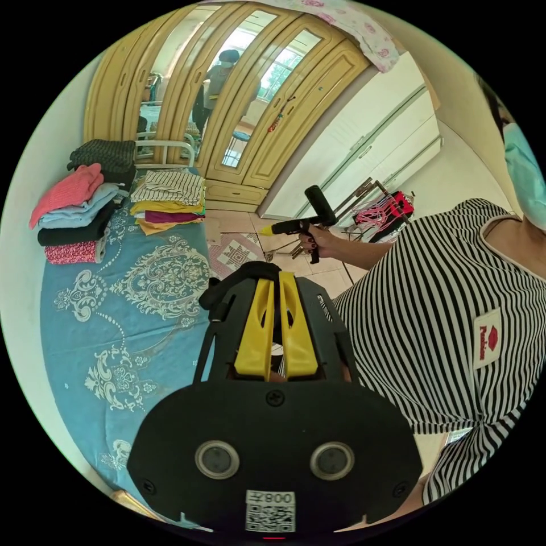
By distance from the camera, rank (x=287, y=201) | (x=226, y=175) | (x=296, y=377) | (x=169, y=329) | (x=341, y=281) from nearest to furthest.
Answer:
(x=296, y=377)
(x=169, y=329)
(x=226, y=175)
(x=287, y=201)
(x=341, y=281)

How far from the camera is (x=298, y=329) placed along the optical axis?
8.0cm

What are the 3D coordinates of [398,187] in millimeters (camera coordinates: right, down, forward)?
(2690, -1984, 2526)

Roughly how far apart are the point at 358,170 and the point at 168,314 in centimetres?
265.4

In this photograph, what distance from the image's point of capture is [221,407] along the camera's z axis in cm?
4.3

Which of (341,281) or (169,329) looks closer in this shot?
(169,329)

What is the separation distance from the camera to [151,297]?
1.909 ft

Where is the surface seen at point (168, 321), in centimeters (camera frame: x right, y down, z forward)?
(-46.9, 18.6, 58.8)

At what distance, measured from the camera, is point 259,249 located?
1910 millimetres

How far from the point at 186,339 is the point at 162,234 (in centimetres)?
56.7

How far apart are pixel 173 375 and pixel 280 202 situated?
2111mm

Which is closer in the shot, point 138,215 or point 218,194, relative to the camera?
point 138,215

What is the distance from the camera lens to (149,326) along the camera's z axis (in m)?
0.55

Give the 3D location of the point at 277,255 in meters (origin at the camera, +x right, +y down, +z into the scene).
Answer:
(0.022, -0.282, 1.989)

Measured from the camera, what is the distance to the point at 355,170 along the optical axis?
1774 millimetres

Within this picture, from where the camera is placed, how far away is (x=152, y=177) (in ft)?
1.96

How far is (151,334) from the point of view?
55.2cm

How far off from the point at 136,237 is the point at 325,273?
7.835 feet

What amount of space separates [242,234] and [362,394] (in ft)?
6.44

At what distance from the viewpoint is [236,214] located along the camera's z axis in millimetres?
1960

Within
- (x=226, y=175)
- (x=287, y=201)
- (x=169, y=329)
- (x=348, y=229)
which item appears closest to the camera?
(x=169, y=329)

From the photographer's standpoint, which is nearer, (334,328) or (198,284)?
(334,328)

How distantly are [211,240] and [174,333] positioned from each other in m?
1.19
